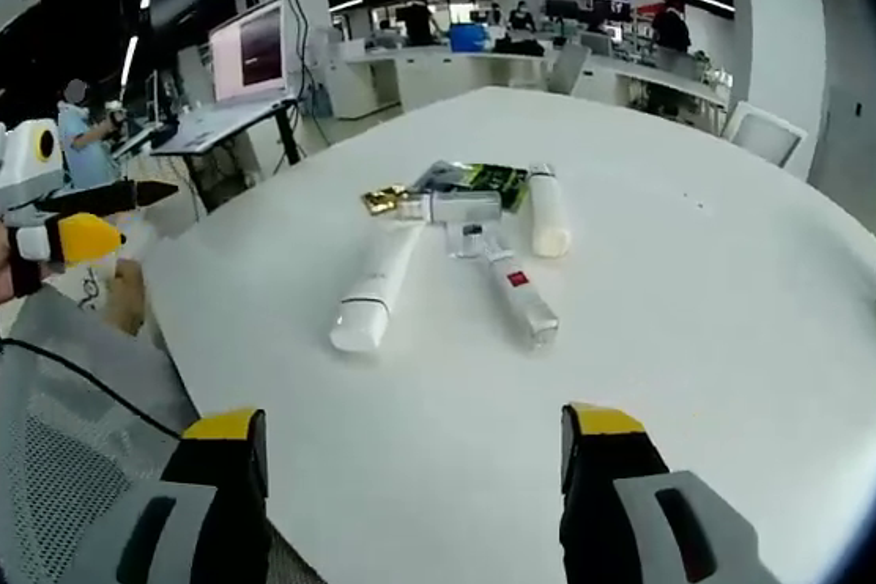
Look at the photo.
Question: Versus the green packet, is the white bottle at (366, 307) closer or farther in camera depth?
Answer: closer

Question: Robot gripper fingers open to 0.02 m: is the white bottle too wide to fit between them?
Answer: yes

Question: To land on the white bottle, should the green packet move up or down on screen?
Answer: down

